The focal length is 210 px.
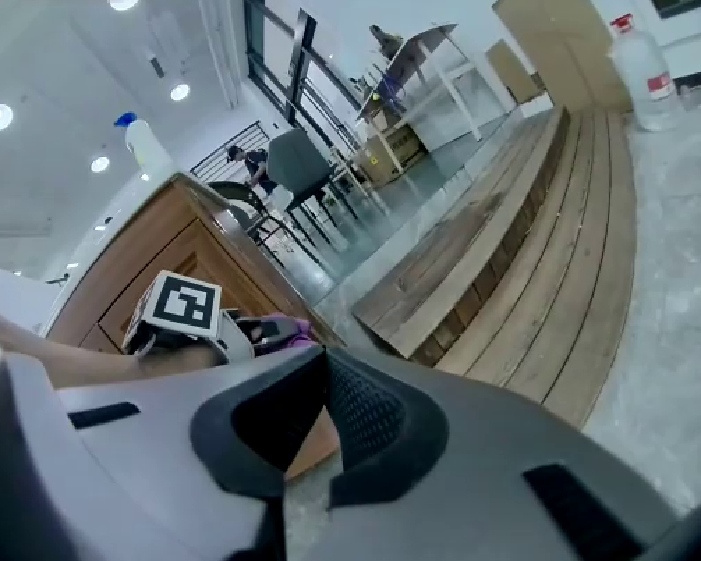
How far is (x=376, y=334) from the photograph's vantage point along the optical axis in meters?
0.59

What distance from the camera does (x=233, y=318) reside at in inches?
7.92

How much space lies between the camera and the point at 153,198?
224mm

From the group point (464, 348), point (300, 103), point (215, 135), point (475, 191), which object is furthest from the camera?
point (215, 135)

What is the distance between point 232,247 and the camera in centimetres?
28.2

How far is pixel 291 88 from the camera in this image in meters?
3.07

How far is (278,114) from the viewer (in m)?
4.10

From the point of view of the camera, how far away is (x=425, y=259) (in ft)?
2.35

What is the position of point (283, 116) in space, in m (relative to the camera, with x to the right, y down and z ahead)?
(-1.616, -4.060, 4.081)

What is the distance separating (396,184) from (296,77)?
3.45 metres

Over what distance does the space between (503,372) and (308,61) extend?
4464 mm

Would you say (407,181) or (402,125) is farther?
(402,125)

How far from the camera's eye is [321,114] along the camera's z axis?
10.937 feet

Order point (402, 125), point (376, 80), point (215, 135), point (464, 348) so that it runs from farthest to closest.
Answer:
point (215, 135) → point (402, 125) → point (376, 80) → point (464, 348)

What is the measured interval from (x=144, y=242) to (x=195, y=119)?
22.523 ft

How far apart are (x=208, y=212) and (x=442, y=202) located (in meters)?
0.90

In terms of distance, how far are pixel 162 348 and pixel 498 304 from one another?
0.66 metres

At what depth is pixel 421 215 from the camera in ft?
2.75

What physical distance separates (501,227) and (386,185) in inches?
62.69

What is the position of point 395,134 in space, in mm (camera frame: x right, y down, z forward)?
(498, -1492, 1849)

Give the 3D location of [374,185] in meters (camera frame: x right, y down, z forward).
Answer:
(0.293, -1.097, 2.294)

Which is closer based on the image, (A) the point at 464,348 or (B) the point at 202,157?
(A) the point at 464,348

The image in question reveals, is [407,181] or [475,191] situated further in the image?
[407,181]
